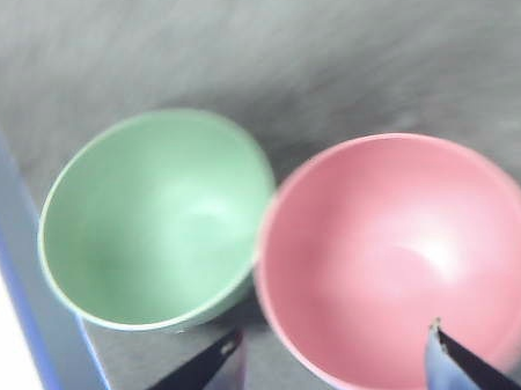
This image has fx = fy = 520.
**Question:** Along the direction of approach, how far does the red bowl at (402, 259) lie ahead of the tips, in cm?
**Answer:** ~20.3 cm.

**Question:** How far are the pincers' tips from the green bowl at (155, 214), in cm?
**Answer:** ~29.5 cm.

**Question:** How far sideways must you move the gripper to be aligned with the red bowl at (402, 259), in cm?
**Answer:** 4.4 cm to the right.

